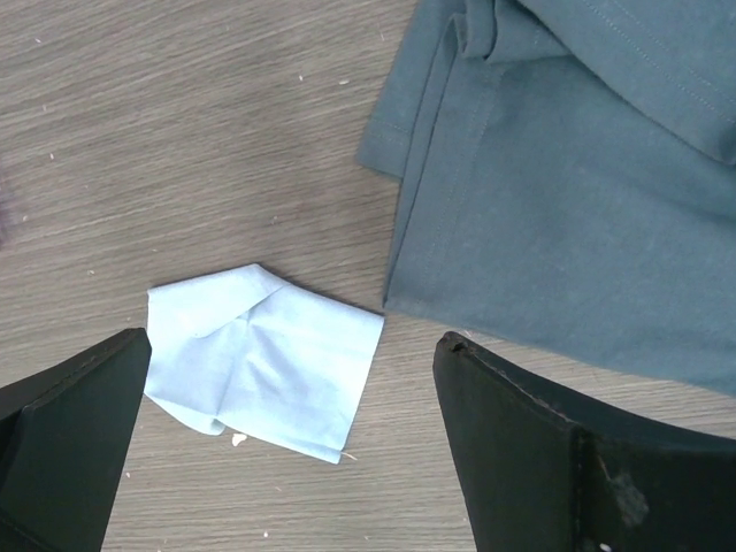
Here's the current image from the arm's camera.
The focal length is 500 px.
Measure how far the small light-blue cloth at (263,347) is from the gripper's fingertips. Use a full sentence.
The gap between the jaw tips and the small light-blue cloth at (263,347) is about 12.4 cm.
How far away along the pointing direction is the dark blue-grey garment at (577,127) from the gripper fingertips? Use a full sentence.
The forward offset of the dark blue-grey garment at (577,127) from the gripper's fingertips along the approach axis is 10.4 cm.
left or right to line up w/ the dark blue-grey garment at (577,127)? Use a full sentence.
To reach the dark blue-grey garment at (577,127), the hand has to go right.
